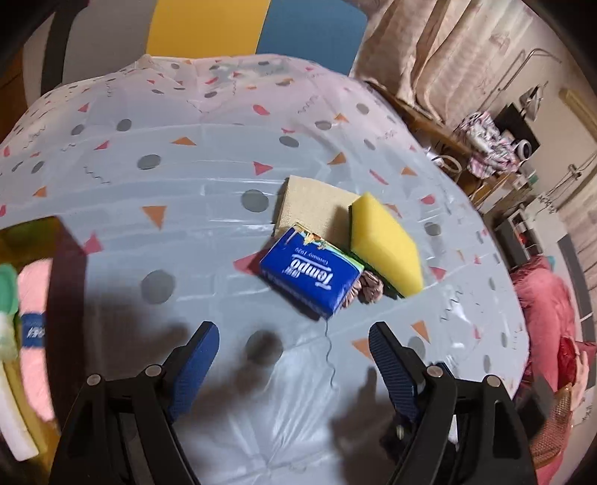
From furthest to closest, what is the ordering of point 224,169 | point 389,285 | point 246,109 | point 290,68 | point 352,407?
point 290,68 → point 246,109 → point 224,169 → point 389,285 → point 352,407

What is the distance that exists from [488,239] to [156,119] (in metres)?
0.780

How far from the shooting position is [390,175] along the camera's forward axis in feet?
1.181

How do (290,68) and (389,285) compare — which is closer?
(389,285)

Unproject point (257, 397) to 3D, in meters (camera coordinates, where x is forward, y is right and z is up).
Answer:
(0.148, -0.027, -0.103)

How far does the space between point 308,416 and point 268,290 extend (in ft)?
0.368

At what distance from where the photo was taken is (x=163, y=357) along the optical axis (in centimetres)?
13.8

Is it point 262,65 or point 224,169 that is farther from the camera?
point 262,65

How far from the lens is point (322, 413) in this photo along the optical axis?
0.156 metres

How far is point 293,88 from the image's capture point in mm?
390

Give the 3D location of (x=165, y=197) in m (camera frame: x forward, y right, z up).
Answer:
(0.201, -0.130, 0.063)

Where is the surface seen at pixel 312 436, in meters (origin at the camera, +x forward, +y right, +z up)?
(0.143, 0.015, -0.140)

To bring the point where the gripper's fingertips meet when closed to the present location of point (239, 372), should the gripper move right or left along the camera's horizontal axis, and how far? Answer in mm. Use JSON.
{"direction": "left", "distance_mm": 40}

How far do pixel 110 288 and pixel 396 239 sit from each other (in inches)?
10.47

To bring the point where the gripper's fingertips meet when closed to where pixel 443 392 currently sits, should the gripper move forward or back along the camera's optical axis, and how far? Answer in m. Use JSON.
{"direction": "back", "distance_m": 0.075}

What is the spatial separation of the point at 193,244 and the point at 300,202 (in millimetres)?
118

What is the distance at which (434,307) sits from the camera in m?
0.251

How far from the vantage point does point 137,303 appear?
148 millimetres

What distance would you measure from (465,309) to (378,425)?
227 millimetres

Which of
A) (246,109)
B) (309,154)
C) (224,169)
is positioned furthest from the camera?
(246,109)

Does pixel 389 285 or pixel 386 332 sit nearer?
pixel 386 332

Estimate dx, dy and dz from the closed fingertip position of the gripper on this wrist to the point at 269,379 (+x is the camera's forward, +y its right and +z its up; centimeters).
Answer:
(2.8, -1.8, -5.7)

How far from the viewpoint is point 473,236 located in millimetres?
387

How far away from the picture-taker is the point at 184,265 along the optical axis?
0.178 metres

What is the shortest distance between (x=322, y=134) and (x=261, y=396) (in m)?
0.375

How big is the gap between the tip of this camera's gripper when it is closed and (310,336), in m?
0.067

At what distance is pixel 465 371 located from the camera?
0.712 feet
